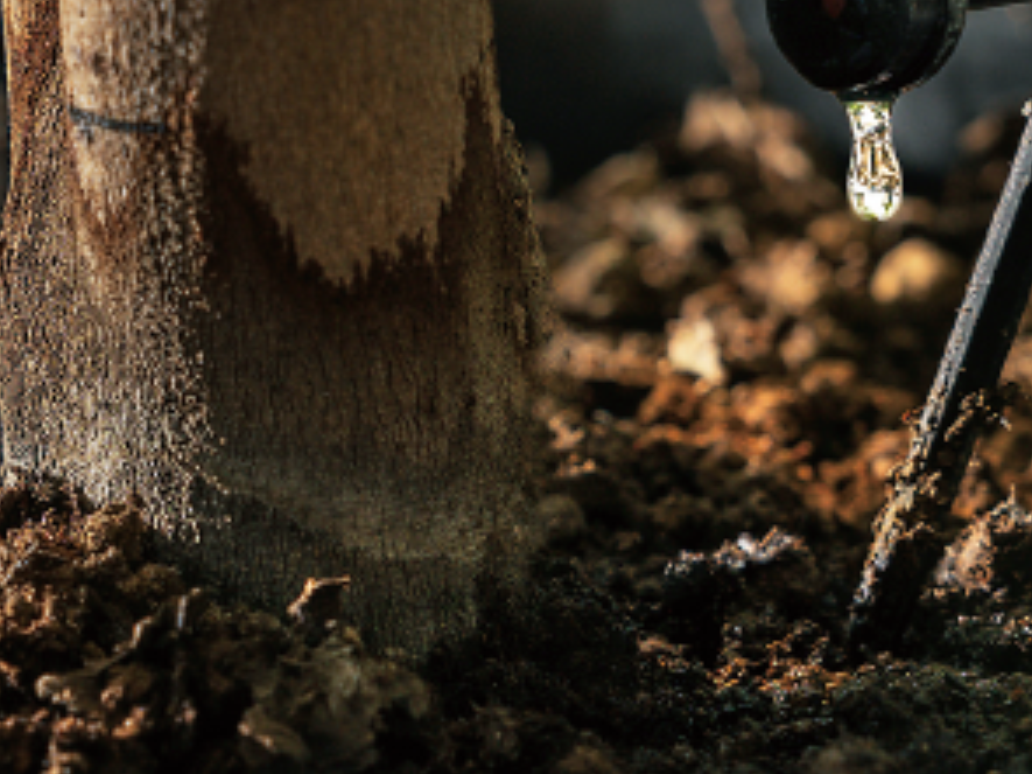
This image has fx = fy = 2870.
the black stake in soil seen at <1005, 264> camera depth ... 40 centimeters
